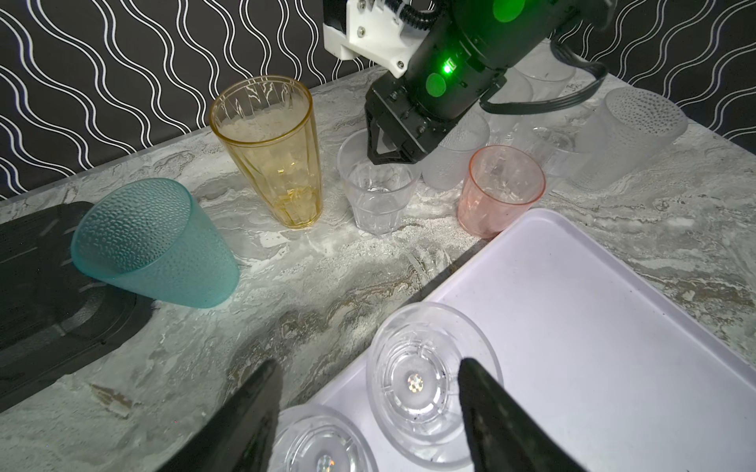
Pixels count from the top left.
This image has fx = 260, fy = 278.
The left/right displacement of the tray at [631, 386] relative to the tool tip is 0.231 m right.
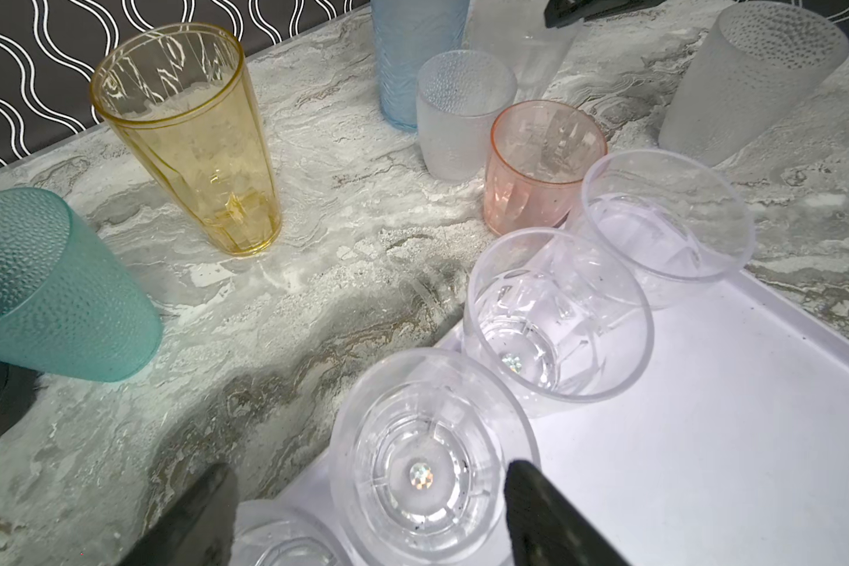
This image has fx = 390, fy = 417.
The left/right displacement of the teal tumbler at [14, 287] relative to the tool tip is 0.208 m left.
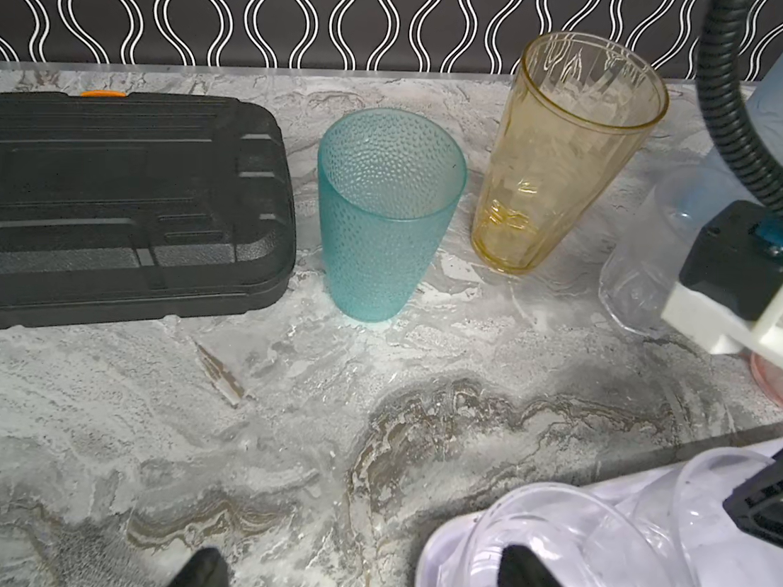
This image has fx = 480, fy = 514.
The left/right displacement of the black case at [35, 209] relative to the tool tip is 0.187 m left.
